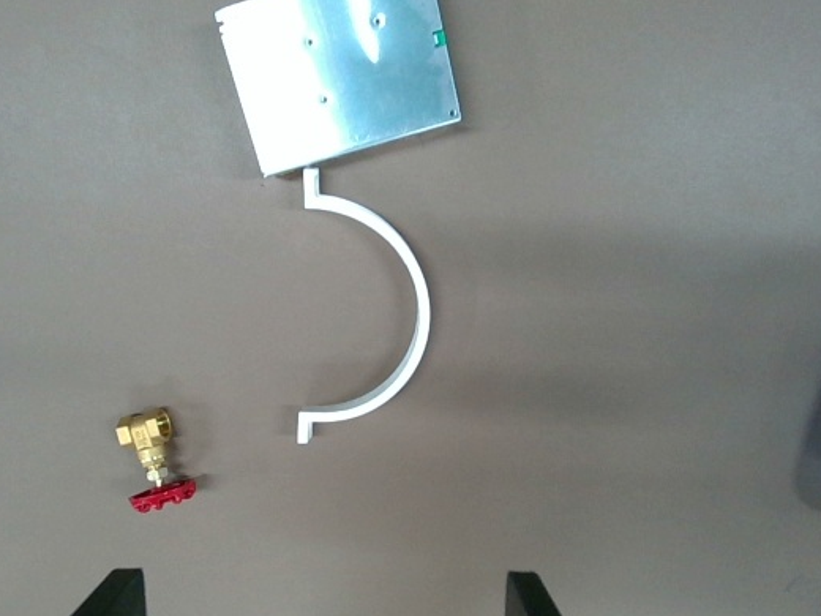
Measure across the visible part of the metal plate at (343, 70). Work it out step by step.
Actual size ≈ 13.0 cm
Edge pixels: (238, 94), (444, 33)
Size in pixels = √((444 − 238)² + (94 − 33)²) = 215 px
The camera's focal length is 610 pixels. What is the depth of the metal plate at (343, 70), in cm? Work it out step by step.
Depth = focal length × actual size / size in pixels = 610 × 13.0 / 215 = 36.9 cm
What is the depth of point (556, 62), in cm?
40.0
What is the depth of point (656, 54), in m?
0.397
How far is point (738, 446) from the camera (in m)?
0.478
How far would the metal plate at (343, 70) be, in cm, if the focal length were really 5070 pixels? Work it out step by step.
Depth = focal length × actual size / size in pixels = 5070 × 13.0 / 215 = 306.6 cm
